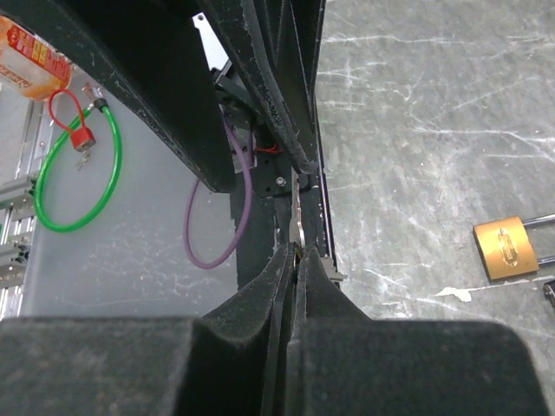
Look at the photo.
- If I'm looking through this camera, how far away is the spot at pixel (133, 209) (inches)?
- 23.1in
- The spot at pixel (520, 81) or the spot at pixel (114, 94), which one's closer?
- the spot at pixel (114, 94)
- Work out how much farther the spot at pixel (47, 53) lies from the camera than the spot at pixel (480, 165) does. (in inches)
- 12.8in
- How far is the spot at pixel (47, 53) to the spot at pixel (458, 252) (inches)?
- 30.5in
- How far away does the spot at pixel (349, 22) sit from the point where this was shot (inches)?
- 21.3in
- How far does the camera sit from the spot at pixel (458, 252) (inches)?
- 15.0in
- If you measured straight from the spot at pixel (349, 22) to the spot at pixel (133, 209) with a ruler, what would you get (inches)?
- 16.7in
